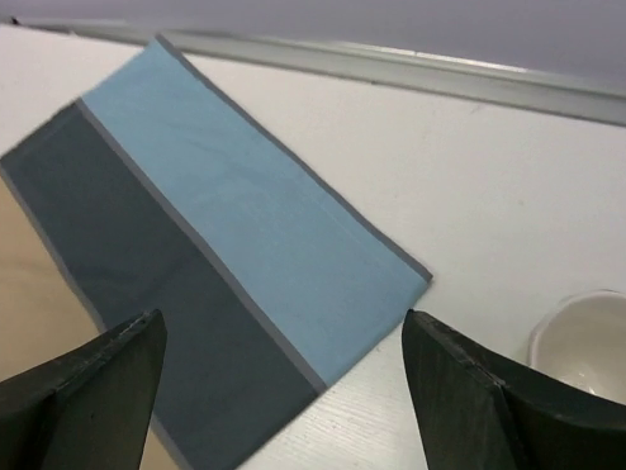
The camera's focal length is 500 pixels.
> How far in the gripper's pointing direction does the cream bowl at x=613, y=346 lie beyond the fingertips?
4.6 centimeters
> Straight-line distance, gripper fingertips to the back rail at x=412, y=69?
40.3 centimeters
> In image terms, is the cream bowl at x=613, y=346 left of the end effector? Answer yes or no.
no
